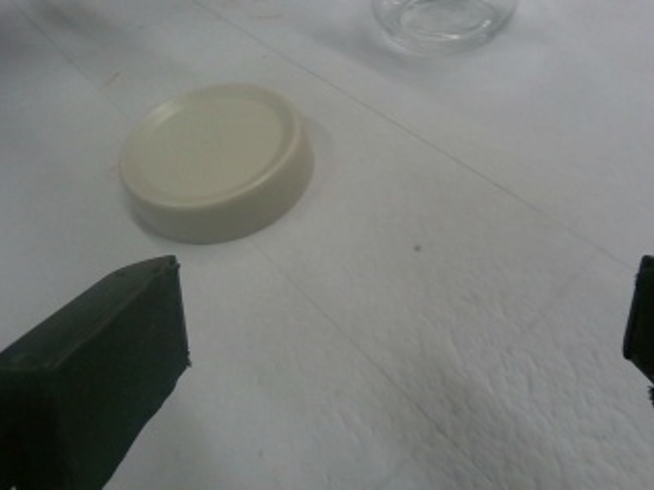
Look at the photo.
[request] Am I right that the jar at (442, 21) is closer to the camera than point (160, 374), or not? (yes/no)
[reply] No
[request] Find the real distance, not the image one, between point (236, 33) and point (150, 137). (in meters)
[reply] 0.120m
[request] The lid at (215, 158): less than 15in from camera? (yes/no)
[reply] Yes
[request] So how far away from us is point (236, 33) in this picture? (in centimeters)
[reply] 28.6cm
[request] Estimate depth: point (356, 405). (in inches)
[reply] 5.7in
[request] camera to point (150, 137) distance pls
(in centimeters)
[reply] 20.6cm
